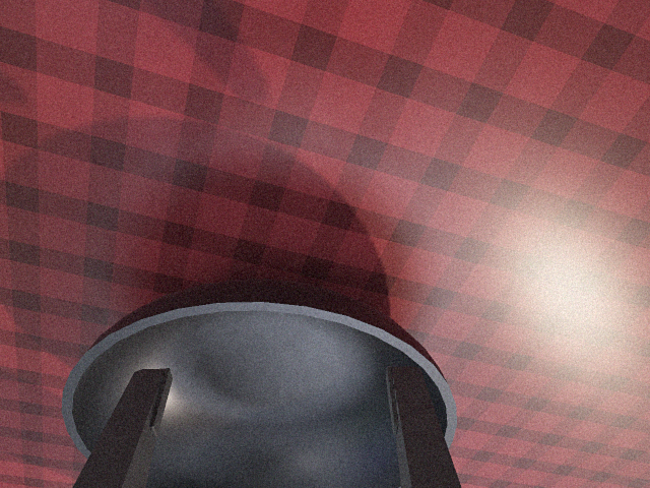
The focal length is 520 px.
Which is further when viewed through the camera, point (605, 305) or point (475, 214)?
point (605, 305)

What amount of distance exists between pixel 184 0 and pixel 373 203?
7.0 cm

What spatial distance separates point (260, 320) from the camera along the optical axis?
0.171 metres

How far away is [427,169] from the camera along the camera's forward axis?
0.140 metres

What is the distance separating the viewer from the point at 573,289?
16.9cm

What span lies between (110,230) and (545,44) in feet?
0.411

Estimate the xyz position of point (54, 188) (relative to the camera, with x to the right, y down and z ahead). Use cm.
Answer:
(-7.4, -1.5, 14.3)

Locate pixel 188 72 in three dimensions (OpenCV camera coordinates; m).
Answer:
(-0.032, -0.040, 0.122)

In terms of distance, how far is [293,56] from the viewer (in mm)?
120

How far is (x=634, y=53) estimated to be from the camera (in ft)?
0.396

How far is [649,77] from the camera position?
0.124 m

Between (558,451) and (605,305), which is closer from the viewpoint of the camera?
(605,305)

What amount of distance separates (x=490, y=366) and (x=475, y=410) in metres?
0.029

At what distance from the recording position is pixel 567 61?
0.399ft

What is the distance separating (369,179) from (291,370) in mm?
82

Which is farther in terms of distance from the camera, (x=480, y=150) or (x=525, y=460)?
(x=525, y=460)

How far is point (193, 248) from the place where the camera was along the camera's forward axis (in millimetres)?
157
